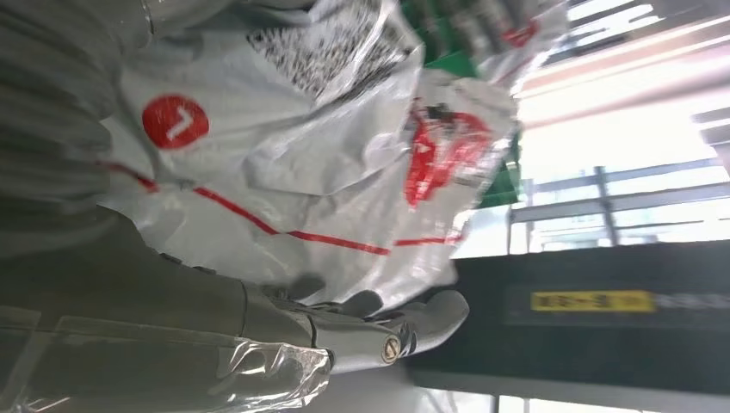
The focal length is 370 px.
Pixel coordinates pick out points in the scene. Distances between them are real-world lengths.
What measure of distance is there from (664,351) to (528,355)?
9.4 centimetres

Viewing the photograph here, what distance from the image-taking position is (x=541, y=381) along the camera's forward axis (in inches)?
11.44

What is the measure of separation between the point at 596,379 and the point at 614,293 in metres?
0.08

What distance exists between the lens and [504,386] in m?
0.31

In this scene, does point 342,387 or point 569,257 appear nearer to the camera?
point 342,387

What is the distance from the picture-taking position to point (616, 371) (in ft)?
0.90

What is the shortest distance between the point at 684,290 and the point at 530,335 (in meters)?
0.12

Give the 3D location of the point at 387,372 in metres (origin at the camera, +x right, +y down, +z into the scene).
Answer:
(0.020, 0.131, 0.299)

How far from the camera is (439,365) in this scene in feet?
1.08

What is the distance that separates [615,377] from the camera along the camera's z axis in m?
0.27

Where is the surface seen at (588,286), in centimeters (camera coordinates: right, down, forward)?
(19.9, 6.6, 32.6)

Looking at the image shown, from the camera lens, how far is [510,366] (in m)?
0.30

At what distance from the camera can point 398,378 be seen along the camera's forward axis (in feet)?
1.02

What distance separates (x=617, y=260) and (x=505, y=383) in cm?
15.2

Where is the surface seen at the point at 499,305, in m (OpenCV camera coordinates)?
(0.127, 0.088, 0.345)

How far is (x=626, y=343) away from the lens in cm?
28.4

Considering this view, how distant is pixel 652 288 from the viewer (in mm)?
304

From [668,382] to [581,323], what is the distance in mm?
64

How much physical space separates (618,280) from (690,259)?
5.8 centimetres
